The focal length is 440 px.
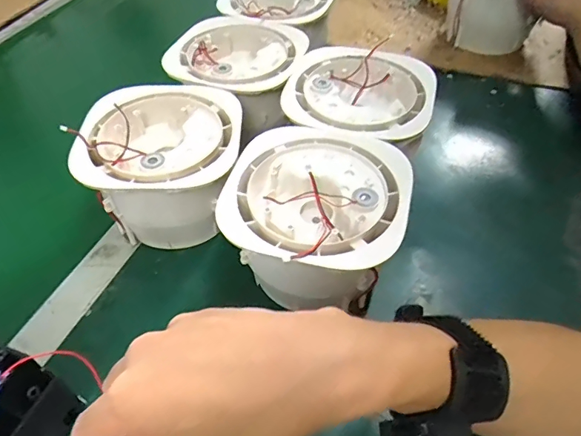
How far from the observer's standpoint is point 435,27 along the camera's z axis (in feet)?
2.49

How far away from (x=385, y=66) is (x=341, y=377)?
37.1 cm

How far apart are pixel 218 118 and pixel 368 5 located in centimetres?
52.7

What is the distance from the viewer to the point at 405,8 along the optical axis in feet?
2.58

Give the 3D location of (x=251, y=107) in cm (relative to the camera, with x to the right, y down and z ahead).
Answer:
(-4.2, -11.9, 47.8)

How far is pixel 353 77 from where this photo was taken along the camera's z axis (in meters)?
0.47

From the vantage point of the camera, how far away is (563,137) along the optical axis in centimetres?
58.9

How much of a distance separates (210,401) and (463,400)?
0.12 m

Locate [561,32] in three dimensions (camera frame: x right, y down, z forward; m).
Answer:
(0.383, -0.262, 0.628)

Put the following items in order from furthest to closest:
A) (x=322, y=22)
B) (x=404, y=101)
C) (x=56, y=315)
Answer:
(x=322, y=22)
(x=404, y=101)
(x=56, y=315)

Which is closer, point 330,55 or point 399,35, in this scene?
point 330,55

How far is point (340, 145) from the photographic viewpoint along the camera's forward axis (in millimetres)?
380

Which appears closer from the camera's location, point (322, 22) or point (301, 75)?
point (301, 75)

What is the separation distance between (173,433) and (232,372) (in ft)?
0.11

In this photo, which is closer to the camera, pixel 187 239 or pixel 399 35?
pixel 187 239

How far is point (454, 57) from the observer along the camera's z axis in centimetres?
71.0

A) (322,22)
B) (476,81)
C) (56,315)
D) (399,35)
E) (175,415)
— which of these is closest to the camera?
(175,415)

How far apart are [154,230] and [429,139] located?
0.33 m

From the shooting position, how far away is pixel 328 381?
0.18 m

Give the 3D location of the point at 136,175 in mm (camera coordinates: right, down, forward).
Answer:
(-124, -34, 359)

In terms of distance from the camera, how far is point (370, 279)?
0.33 metres

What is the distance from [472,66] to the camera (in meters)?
0.69

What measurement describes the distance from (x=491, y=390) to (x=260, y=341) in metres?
0.12
